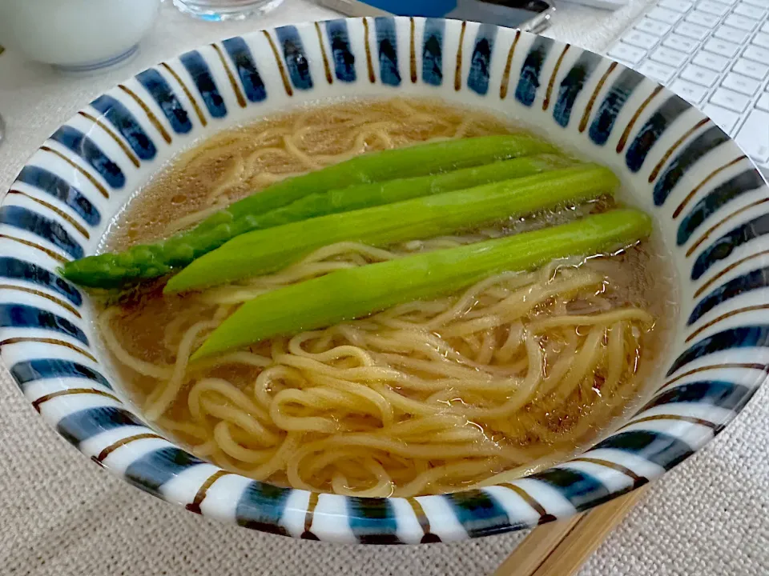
(1) How far away does the asparagus spear at (286,194) sit from the point where this was shot? Measure in millimetres.
Solution: ~285mm
(2) Determine whether pixel (38,100) or pixel (587,185) is closer to the camera.
Solution: Pixel (587,185)
(3) Depth of pixel (756,210) from the viewer? Measure in millimetres.
Solution: ~229mm
(4) For this image, is pixel (515,179) less than 200mm away from the camera?
Solution: No
